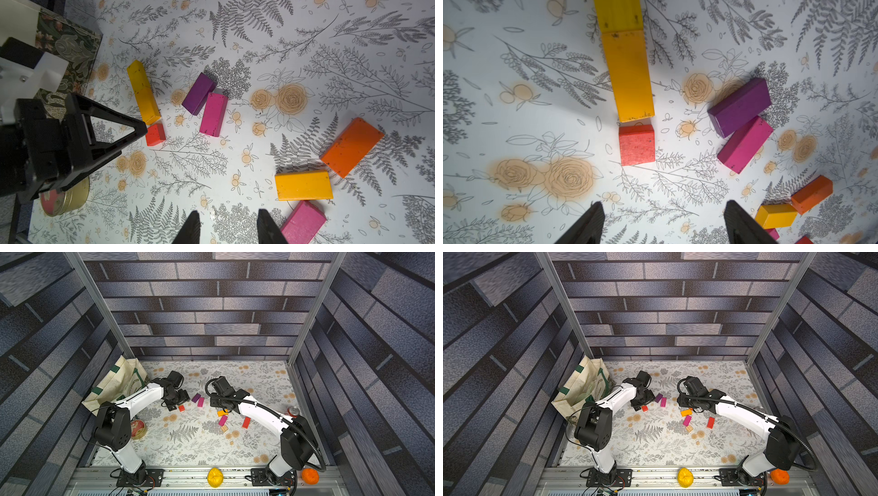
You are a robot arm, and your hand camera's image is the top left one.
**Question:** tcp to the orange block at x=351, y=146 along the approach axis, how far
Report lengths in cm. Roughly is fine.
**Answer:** Close to 9 cm.

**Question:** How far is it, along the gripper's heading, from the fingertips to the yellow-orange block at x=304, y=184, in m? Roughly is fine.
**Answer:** 0.08 m ahead.

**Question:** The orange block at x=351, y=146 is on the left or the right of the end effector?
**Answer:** It's right for the orange block at x=351, y=146.

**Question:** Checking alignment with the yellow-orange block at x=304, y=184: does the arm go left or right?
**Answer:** Should be right.

